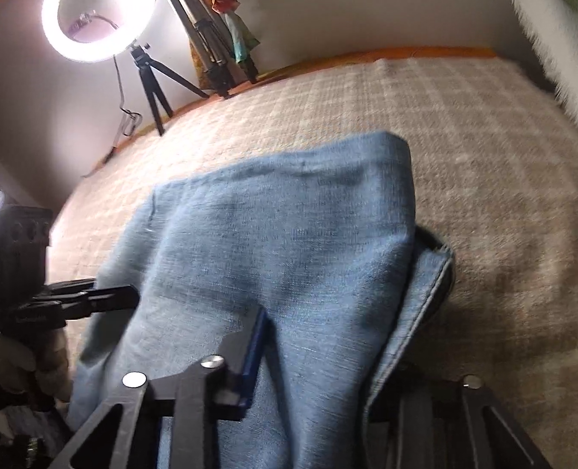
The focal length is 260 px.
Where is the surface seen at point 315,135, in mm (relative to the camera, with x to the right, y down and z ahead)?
(26, -99, 252)

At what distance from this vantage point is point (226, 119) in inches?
14.47

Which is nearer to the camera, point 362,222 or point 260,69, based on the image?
point 362,222

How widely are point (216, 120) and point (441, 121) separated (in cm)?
31.9

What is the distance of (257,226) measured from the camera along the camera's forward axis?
0.437ft

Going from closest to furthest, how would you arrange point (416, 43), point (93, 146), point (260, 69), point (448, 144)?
point (448, 144)
point (416, 43)
point (260, 69)
point (93, 146)

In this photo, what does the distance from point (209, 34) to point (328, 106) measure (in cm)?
28.7

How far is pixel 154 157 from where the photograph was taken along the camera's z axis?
407 mm

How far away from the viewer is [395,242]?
10.0cm

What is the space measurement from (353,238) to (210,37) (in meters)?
0.461

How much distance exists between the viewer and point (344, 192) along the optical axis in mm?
122

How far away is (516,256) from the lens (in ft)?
0.378

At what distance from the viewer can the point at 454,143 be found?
182 mm

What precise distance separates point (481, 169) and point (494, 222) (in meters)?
0.050

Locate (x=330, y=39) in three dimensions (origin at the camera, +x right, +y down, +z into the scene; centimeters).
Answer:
(7.1, -35.2, 37.9)

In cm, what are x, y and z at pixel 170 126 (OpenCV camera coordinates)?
(-24.6, -22.3, 47.6)

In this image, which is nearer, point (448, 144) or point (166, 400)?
point (166, 400)

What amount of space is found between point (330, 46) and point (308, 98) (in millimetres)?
192

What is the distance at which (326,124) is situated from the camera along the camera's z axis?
10.14 inches

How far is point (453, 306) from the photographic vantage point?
0.119 m

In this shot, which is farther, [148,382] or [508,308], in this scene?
[508,308]

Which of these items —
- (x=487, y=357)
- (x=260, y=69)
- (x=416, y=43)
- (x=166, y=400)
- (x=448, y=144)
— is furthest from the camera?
(x=260, y=69)

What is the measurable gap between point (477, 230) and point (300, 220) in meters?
0.115
